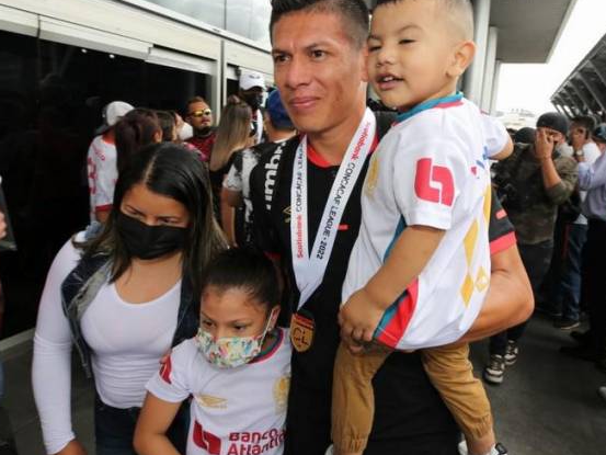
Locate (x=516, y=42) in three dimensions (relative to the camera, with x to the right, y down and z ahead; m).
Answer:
(12.63, -10.94, 26.27)

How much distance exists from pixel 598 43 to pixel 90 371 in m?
21.9

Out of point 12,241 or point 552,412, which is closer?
point 12,241

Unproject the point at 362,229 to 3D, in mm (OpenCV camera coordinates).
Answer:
(153, 5, 1173)

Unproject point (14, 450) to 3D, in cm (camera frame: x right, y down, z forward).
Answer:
(-80, 62, 139)

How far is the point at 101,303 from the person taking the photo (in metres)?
1.44

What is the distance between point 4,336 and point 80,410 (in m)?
1.30

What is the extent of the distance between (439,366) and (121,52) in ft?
13.5

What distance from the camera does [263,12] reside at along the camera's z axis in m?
6.83

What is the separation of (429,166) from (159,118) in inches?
115

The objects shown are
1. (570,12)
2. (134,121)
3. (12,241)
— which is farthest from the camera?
(570,12)

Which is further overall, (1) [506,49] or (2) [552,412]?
(1) [506,49]

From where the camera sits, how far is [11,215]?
403 cm

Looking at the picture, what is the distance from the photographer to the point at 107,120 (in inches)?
163

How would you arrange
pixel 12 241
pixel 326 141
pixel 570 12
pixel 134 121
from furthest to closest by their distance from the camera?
pixel 570 12
pixel 134 121
pixel 12 241
pixel 326 141

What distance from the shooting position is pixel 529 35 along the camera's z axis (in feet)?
79.6

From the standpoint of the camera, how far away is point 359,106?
1392 mm

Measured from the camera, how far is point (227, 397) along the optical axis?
4.30 ft

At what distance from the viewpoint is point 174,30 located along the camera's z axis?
492cm

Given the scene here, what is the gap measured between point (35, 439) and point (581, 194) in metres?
5.24

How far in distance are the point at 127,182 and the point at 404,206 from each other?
90 cm

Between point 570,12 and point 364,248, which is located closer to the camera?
point 364,248

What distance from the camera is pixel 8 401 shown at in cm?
341
